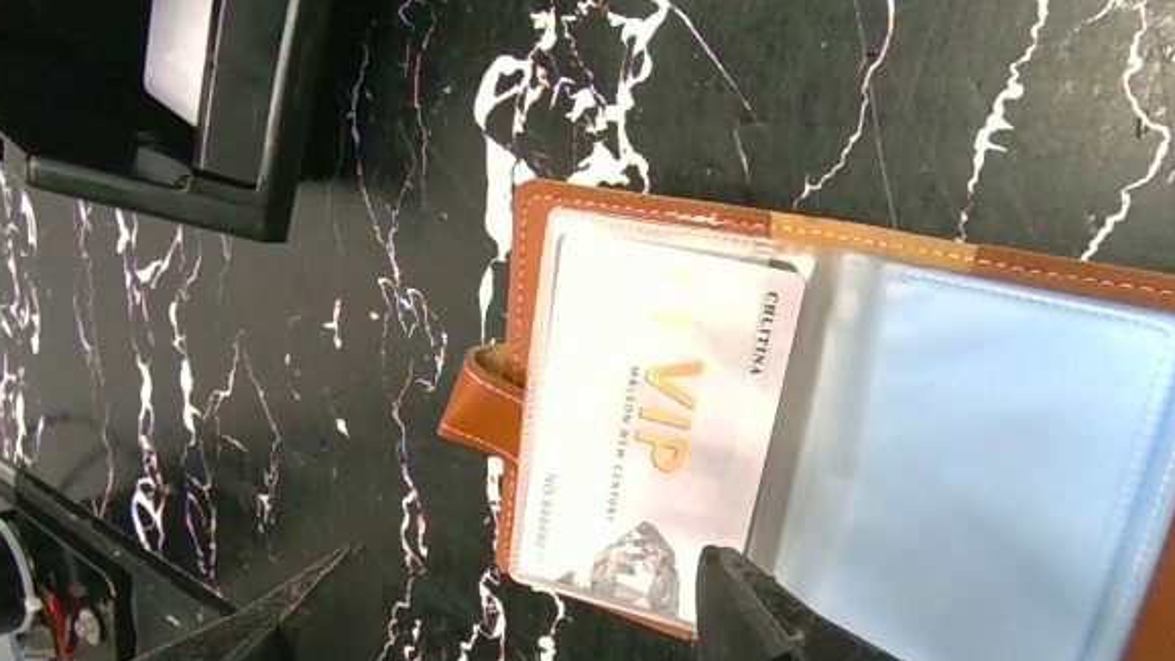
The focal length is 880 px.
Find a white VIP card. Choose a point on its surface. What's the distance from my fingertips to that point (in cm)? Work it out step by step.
Where the fingertips would meet: at (532, 565), depth ≈ 14.9 cm
White VIP card: at (669, 320), depth ≈ 19.1 cm
Ahead = object depth − fingertip depth = 19.1 − 14.9 = 4.2 cm
Right of the fingertips ≈ 2.8 cm
Down from the fingertips ≈ -4.8 cm
Straight-line distance = √(ahead² + right² + down²) = √(4.2² + 2.8² + (-4.8)²) = 7.0 cm
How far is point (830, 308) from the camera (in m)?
0.177
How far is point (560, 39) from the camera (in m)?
0.218
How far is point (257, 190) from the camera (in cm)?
25.0
